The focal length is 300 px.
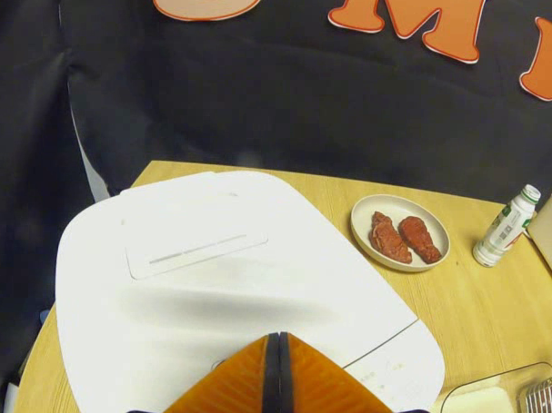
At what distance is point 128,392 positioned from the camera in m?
0.12

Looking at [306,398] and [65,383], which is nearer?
[306,398]

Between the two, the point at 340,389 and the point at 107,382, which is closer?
the point at 340,389

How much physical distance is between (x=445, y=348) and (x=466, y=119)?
1.858ft

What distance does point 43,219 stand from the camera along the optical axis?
736mm

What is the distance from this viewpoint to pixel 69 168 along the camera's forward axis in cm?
83.3

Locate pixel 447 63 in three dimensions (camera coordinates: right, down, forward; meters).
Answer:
(0.377, -0.368, 0.487)

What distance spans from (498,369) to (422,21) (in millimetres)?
735

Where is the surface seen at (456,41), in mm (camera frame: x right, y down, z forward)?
(390, -419, 445)

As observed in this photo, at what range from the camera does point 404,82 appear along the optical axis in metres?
0.55

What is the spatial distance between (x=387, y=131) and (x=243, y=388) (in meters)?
0.67

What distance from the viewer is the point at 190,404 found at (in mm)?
79

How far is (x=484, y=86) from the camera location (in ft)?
1.59

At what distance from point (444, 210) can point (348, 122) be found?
0.31m

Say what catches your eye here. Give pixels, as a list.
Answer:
- closed cooker (203, 281)

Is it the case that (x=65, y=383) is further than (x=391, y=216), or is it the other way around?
(x=391, y=216)

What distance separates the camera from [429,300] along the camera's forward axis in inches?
13.82

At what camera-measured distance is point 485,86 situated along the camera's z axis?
485 millimetres
